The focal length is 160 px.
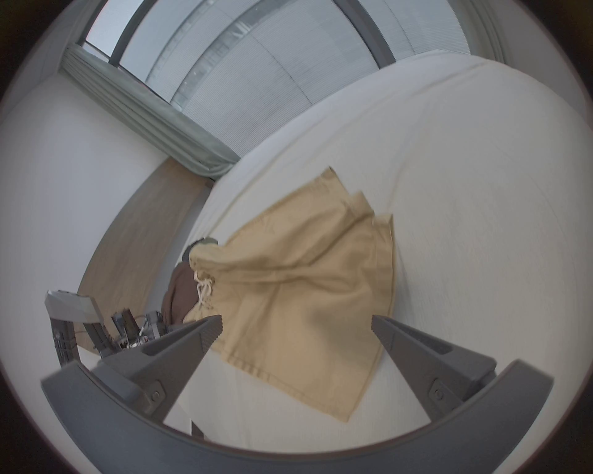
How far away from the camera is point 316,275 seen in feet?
0.643

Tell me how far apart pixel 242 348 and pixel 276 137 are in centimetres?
97.4

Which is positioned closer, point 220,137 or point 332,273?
point 332,273

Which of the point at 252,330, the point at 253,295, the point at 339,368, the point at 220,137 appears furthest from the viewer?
the point at 220,137

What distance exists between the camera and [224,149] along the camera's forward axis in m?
1.100

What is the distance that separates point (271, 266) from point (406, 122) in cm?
39.7

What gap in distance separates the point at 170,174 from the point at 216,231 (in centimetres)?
87.6

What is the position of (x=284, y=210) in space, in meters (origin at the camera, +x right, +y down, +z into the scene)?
(-0.026, -0.061, 0.358)

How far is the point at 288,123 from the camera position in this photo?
0.846 meters

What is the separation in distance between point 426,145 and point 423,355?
0.306m

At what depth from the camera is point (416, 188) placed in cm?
18.5

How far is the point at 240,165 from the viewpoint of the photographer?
1020mm

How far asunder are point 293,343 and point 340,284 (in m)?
0.103

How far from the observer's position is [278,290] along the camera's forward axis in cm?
24.9

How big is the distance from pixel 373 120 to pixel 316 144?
0.178m

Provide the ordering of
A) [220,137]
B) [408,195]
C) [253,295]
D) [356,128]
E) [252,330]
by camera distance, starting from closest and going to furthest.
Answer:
[408,195] → [252,330] → [253,295] → [356,128] → [220,137]

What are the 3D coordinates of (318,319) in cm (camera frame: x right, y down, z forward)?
(2.8, 10.2, 18.8)

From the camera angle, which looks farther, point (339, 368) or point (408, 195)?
point (408, 195)

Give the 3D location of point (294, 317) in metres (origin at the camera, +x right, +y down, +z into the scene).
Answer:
(-0.003, 0.112, 0.211)

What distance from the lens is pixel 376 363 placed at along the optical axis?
0.409 ft

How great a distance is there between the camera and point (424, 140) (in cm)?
20.7

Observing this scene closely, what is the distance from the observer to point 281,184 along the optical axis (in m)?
0.439

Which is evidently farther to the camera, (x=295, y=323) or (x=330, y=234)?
(x=295, y=323)
